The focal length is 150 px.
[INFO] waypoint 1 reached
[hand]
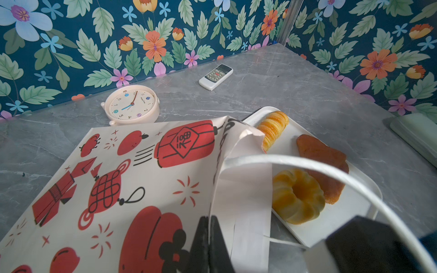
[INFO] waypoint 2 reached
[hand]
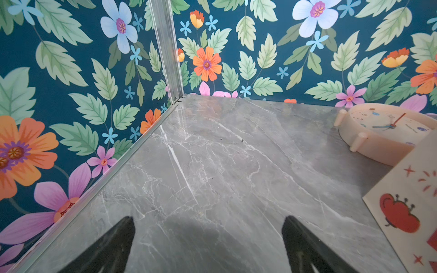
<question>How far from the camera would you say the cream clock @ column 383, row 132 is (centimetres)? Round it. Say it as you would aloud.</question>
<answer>twenty-four centimetres</answer>
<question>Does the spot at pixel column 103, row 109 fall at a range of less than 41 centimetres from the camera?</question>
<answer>yes</answer>
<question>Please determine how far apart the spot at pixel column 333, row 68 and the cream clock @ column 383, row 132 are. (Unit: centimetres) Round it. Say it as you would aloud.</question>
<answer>eighteen centimetres</answer>
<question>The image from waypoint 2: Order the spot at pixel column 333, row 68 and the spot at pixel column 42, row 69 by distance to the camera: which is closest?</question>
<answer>the spot at pixel column 42, row 69</answer>
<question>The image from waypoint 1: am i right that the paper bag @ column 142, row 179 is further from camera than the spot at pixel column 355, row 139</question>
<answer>no</answer>
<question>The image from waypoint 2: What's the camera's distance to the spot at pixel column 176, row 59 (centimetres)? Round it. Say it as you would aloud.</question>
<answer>forty-five centimetres</answer>
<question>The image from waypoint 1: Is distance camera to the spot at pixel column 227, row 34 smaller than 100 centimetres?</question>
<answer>yes</answer>
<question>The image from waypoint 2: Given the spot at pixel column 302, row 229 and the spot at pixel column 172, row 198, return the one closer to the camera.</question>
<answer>the spot at pixel column 302, row 229</answer>
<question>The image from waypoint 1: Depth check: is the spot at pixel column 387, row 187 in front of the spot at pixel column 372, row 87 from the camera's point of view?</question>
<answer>yes</answer>
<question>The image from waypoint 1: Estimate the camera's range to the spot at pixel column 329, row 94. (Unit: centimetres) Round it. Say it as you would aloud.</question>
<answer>fifty-one centimetres</answer>
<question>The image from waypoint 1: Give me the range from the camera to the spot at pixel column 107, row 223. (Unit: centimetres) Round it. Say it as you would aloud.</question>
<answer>fifteen centimetres</answer>
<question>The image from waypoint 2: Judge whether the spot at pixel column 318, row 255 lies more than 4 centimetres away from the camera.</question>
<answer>yes</answer>
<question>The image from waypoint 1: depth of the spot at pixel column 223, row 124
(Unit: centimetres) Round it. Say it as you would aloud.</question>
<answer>fifteen centimetres</answer>
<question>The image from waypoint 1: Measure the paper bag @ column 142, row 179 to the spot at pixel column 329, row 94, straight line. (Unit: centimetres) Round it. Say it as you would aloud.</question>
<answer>sixty-one centimetres</answer>
